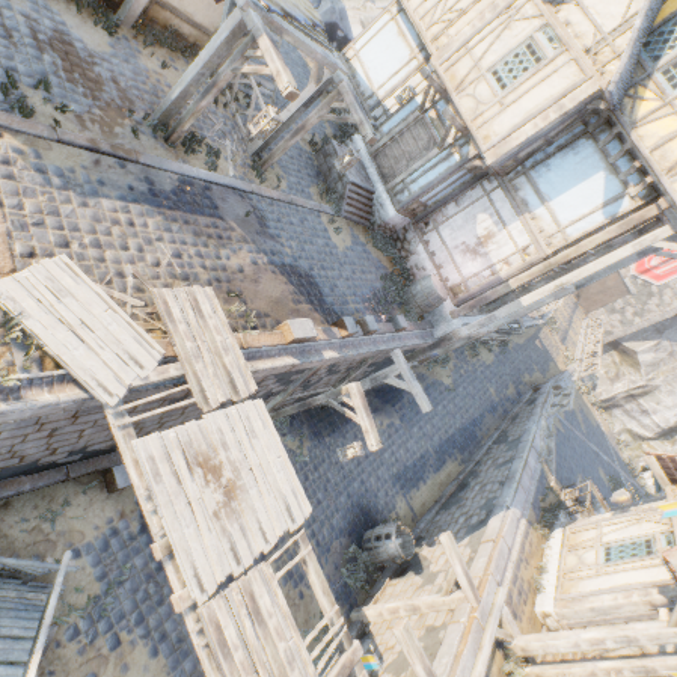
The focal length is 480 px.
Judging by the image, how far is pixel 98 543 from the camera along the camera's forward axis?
843cm

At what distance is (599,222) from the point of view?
1311 cm

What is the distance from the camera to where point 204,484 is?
640 cm

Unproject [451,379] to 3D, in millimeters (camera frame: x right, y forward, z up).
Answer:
(4659, 20609, -1651)

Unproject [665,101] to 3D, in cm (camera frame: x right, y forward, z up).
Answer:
(769, 1164, 563)

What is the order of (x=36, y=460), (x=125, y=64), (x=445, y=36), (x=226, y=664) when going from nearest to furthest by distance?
(x=226, y=664)
(x=36, y=460)
(x=125, y=64)
(x=445, y=36)

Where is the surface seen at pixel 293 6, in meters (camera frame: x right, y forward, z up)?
(-0.93, 9.37, 6.69)

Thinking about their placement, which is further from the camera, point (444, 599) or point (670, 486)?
point (670, 486)

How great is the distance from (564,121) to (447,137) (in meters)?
2.99

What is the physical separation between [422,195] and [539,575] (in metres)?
11.2

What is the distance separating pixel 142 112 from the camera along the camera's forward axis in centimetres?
926

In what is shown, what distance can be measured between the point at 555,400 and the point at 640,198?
11.4 m

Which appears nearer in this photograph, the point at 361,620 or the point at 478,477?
the point at 361,620

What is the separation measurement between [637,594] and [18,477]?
12.9m

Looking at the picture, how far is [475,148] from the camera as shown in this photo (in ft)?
45.1

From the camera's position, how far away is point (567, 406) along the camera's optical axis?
2005 centimetres

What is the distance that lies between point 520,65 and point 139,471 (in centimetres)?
1353

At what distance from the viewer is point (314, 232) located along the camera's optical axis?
12559 mm

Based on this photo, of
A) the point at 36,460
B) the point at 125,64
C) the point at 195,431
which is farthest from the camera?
the point at 125,64

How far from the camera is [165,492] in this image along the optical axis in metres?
5.93

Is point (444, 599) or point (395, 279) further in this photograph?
point (395, 279)

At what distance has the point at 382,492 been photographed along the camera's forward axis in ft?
50.3

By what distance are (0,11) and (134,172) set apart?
10.9 feet
